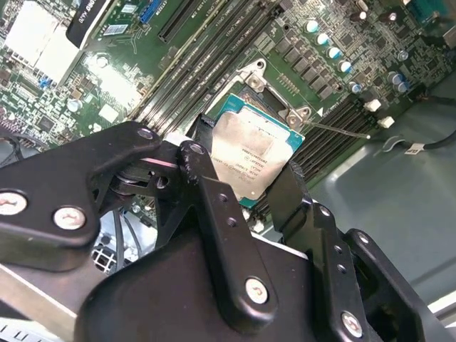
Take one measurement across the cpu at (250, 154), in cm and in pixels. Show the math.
Physical size ≈ 4.2 cm
Endpoints: (213, 129), (278, 173)
Size in the image = √((278 − 213)² + (173 − 129)²) = 78 px
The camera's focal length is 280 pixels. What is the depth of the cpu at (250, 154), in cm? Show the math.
Distance from the camera = focal length × physical size / size in the image = 280 × 4.2 / 78 = 15.1 cm
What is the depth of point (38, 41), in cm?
20.8
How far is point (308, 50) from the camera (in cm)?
22.0
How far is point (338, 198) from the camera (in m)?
0.248
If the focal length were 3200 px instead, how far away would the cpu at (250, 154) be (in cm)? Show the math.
Distance from the camera = focal length × physical size / size in the image = 3200 × 4.2 / 78 = 172.3 cm
